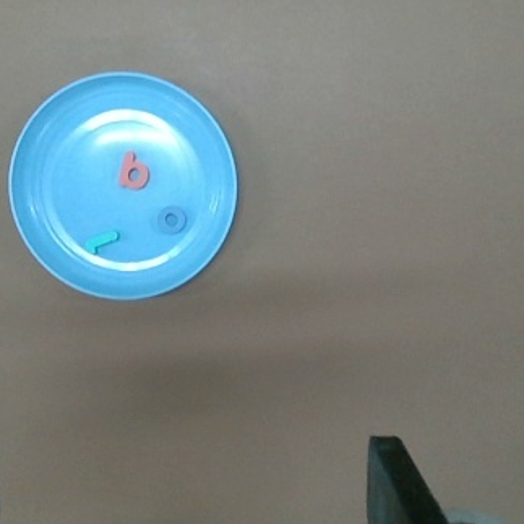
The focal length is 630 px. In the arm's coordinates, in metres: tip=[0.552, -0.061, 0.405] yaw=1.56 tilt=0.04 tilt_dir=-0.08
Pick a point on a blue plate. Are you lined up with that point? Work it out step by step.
Blue plate: at (124, 172)
Spot straight below the gripper: (214, 228)
Gap right in the picture: about -0.080 m
Gap up in the picture: about 0.049 m
Picture right, in the arm's axes = (cos(yaw), sin(yaw)) = (cos(1.56), sin(1.56)) = (0.011, 1.000)
Picture up, in the arm's axes = (-sin(yaw), cos(yaw)) = (-1.000, 0.011)
Move = gap right * picture right + gap up * picture up = -0.080 * (0.011, 1.000) + 0.049 * (-1.000, 0.011) = (-0.050, -0.079) m
New position = tip + move = (0.552, -0.061) + (-0.050, -0.079) = (0.502, -0.140) m
Distance to move = sqrt((-0.050)^2 + (-0.079)^2) = 0.093 m
Lined up (within 0.02 m)? 0.093 >= 0.02, so no
